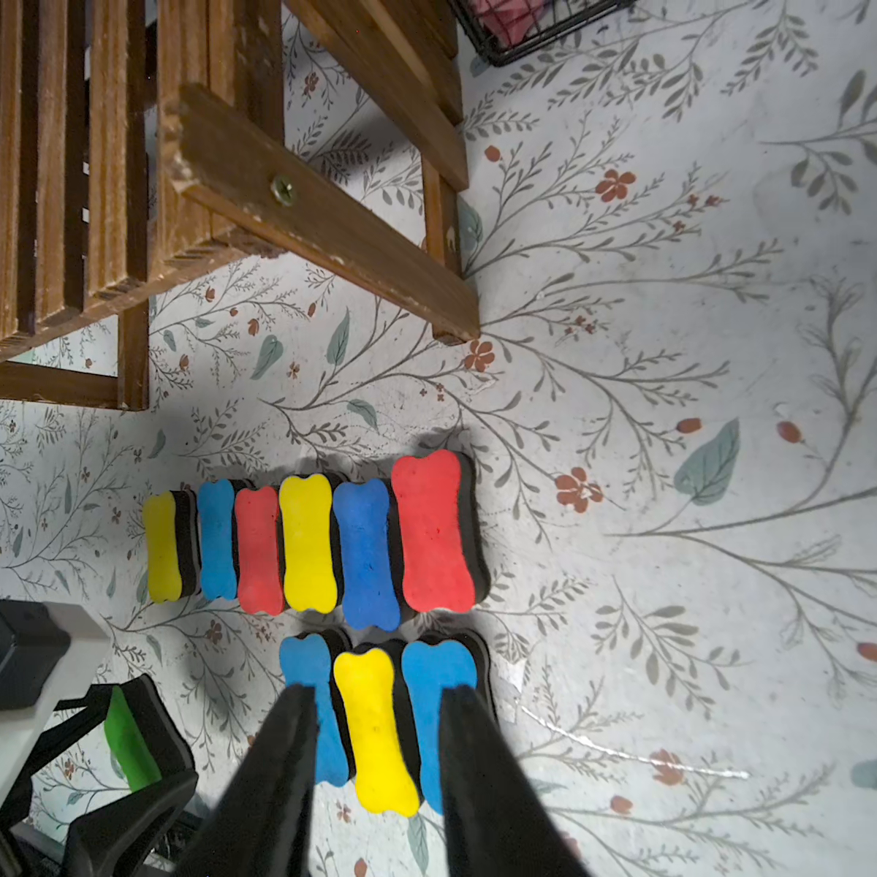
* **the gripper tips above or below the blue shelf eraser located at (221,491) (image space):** Below
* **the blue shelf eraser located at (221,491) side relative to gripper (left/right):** Left
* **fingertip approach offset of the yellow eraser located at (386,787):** 8 cm
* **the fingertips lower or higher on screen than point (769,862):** Higher
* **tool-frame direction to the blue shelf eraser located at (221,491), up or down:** Down
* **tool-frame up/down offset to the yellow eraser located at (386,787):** Down: 16 cm
